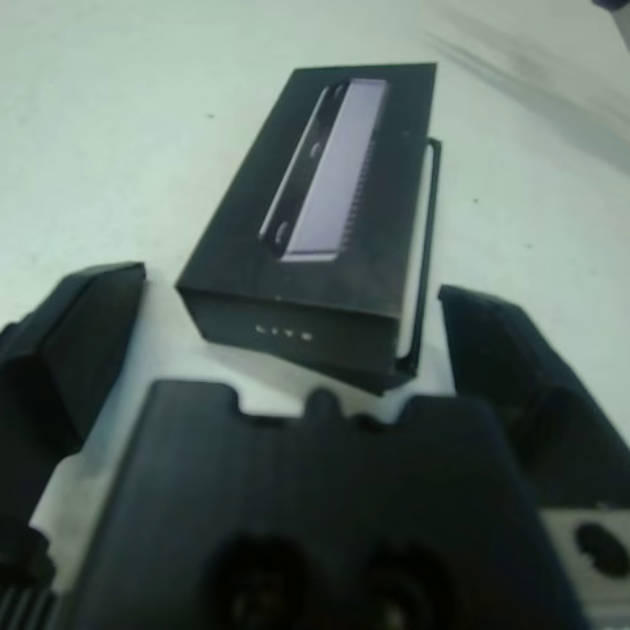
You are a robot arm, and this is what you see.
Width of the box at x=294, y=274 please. About 5.5 centimeters across.
